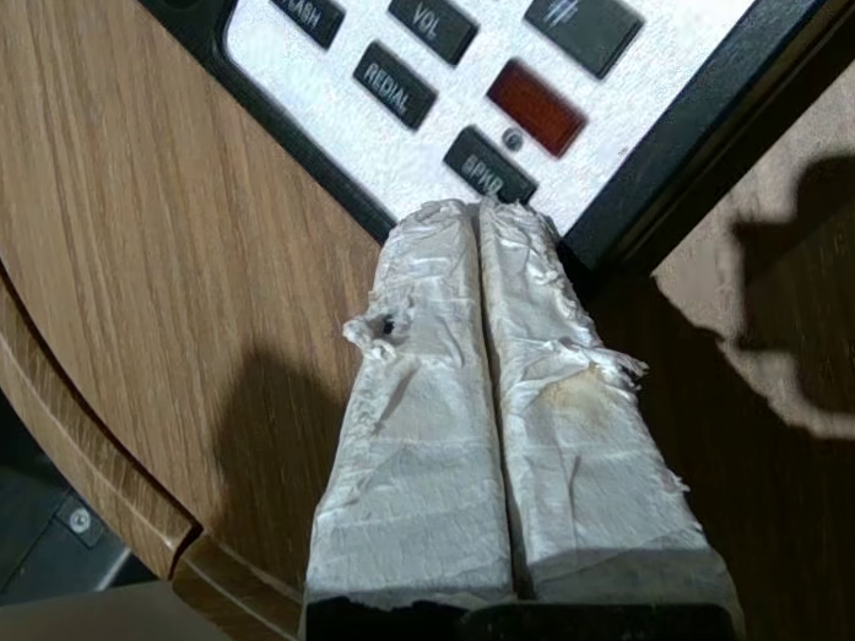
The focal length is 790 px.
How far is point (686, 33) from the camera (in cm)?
10.5
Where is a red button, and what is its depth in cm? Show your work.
Position in the image: (529, 101)
Edges: (498, 76), (572, 138)
Size in the image = sqrt((572 - 498)^2 + (138 - 76)^2) = 97 px
True size ≈ 1.5 cm
Depth = focal length * true size / size in the image = 790 * 1.5 / 97 = 12.2 cm
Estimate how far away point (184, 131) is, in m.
0.198
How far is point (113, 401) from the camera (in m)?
0.223
